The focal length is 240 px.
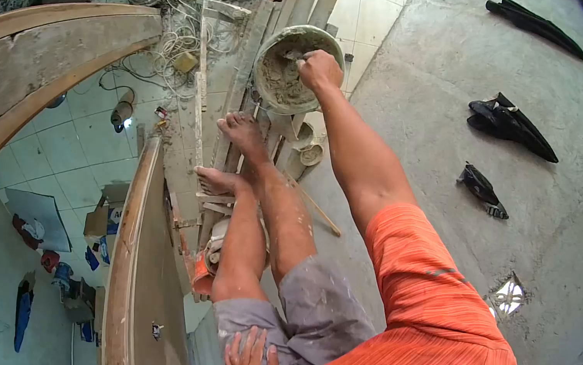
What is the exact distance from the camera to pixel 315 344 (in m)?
0.360

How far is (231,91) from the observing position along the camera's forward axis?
25.72 inches

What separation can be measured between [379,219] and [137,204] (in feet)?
4.091

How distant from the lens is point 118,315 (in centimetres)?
61.0

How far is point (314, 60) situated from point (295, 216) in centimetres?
33.7

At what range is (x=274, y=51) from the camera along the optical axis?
58.0cm

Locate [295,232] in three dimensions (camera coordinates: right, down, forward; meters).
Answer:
(0.009, 0.102, 0.484)

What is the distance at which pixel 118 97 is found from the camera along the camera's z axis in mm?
1345

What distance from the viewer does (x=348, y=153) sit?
0.333m

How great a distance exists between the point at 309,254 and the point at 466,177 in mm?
1158

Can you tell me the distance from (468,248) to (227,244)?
126.4 centimetres

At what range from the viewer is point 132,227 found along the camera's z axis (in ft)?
3.139

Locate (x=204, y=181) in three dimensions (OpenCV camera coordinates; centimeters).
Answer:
(-30.2, -0.4, 78.7)

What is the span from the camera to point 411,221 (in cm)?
22.6

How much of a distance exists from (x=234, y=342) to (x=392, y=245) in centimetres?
38.0

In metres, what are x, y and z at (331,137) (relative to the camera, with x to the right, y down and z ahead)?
(0.066, -0.073, 0.379)

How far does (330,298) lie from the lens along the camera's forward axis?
399mm
